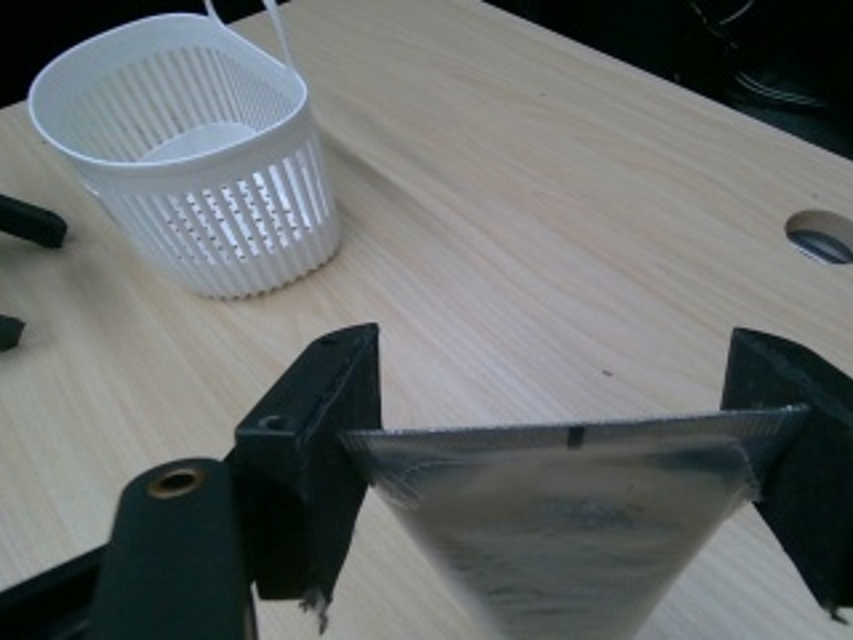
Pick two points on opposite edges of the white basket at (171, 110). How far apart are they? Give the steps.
True size ≈ 10.9 cm
Edges: (95, 191), (310, 120)
Apparent size = √((310 − 95)² + (191 − 120)²) = 226 px
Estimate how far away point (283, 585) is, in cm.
7.1
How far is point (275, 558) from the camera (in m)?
0.070
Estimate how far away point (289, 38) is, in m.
0.549
